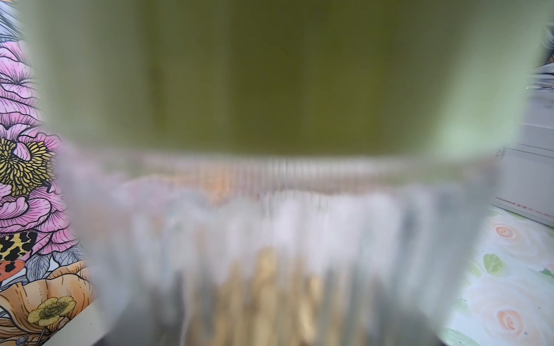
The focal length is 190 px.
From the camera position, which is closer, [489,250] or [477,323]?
[477,323]

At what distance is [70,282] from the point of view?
40.0cm

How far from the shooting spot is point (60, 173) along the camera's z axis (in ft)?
1.192

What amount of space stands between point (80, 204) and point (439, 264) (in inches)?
27.81

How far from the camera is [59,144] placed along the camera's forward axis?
35.4 centimetres

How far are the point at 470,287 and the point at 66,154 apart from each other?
0.705 metres

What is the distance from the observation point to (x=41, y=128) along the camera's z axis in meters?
0.341

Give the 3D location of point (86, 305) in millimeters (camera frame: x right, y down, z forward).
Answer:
(-405, 285, 427)

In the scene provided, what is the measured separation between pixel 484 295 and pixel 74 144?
0.703 meters

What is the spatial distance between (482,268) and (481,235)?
0.228 ft

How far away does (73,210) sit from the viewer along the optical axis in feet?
1.257

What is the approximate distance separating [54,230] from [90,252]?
0.247 ft

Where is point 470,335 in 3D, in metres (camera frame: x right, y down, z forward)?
(0.267, 0.211, 0.260)

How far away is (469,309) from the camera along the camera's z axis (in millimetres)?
279

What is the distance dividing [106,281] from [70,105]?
1.130 ft

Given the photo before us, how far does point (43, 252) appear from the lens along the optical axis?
1.194 feet

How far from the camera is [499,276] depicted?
30.0 centimetres

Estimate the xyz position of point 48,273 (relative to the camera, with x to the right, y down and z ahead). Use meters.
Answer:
(-0.430, 0.193, 0.374)

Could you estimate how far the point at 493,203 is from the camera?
0.387 meters
